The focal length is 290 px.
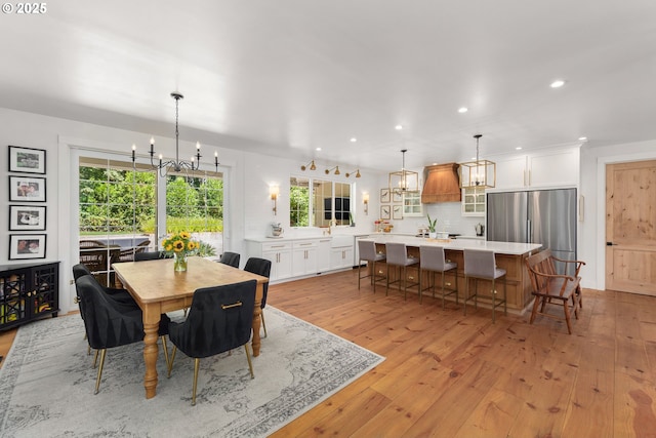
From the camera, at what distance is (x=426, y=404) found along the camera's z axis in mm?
2098

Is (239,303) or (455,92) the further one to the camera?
(455,92)

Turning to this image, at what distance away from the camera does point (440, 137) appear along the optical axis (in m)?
4.67

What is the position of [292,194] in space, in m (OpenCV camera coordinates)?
(-0.81, -0.56, 6.71)

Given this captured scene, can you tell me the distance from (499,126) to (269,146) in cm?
364

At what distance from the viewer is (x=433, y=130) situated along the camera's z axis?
4.30 meters

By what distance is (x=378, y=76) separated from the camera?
2674 mm

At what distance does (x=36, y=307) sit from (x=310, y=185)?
5049mm

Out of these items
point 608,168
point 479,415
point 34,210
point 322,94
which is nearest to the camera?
point 479,415

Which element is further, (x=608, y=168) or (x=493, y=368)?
(x=608, y=168)

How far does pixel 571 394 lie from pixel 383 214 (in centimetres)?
652

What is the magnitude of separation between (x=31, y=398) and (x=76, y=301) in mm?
2315

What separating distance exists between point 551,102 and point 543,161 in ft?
8.73

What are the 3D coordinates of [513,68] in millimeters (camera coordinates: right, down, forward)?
(1570, -1279, 2492)

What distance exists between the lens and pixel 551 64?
2.42m

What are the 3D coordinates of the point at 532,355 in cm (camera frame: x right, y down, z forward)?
(194, 129, 279)

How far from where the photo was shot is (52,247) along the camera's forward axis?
12.6 ft

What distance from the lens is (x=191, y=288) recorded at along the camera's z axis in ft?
7.80

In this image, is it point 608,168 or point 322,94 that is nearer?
point 322,94

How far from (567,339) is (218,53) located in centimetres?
435

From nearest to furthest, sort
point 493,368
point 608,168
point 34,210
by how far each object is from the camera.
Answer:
point 493,368 < point 34,210 < point 608,168

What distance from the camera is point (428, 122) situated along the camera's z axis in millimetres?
3938

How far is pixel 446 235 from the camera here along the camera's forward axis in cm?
516
